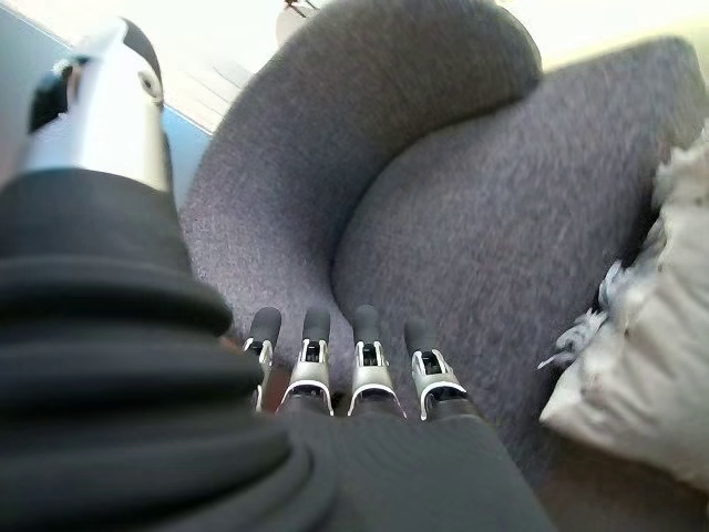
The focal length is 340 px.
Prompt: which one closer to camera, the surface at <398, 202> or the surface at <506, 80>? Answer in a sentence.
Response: It's the surface at <506, 80>.

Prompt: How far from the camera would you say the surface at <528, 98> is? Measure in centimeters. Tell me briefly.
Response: 58.6cm or so.

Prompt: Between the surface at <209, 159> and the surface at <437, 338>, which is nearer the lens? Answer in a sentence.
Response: The surface at <437, 338> is closest.

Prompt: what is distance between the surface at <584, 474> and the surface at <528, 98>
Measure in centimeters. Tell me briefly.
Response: Around 53.8cm.

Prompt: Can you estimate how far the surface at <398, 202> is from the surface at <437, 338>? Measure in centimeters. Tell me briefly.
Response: Close to 33.6cm.

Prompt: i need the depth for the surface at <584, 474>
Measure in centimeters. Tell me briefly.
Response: Somewhere near 38.1cm.

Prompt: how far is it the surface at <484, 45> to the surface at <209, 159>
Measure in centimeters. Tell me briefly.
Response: About 64.3cm apart.

